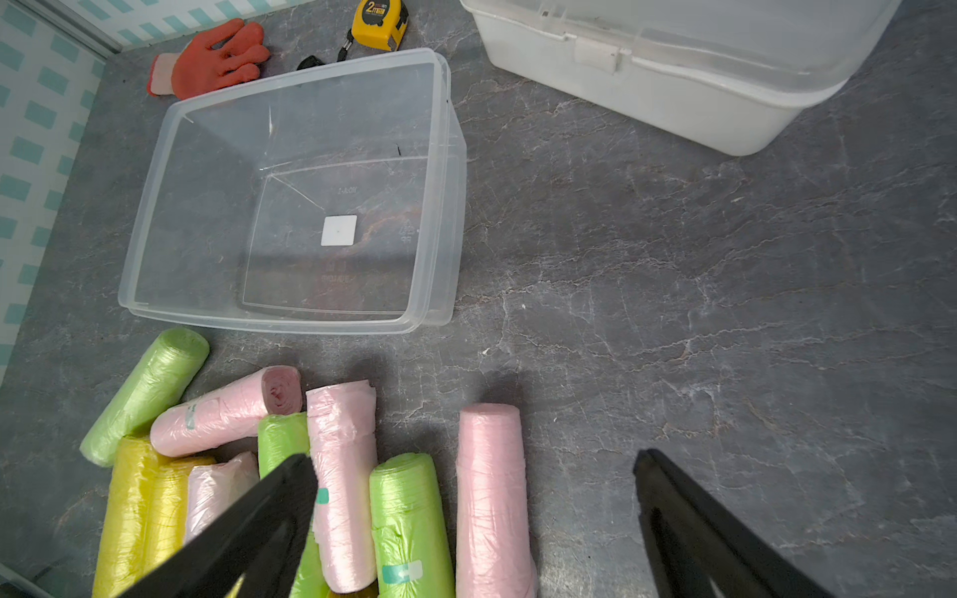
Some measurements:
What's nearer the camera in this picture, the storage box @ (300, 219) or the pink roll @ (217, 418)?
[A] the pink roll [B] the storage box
A

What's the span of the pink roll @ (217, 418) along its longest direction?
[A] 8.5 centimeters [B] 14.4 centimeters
B

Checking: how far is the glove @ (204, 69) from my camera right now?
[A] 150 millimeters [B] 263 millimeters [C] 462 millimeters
C

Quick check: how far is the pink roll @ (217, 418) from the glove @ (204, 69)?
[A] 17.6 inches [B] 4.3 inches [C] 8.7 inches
A

